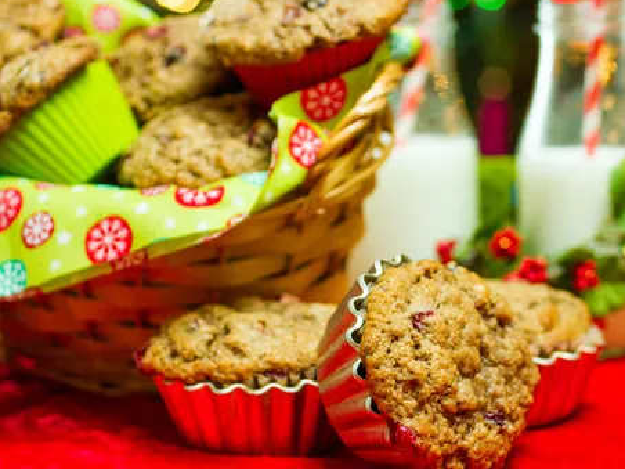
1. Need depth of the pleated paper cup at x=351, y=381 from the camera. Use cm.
42.3 cm
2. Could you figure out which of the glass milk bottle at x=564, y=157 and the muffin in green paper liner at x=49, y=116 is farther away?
the glass milk bottle
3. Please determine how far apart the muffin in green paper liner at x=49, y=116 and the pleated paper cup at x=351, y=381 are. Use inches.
6.3 in
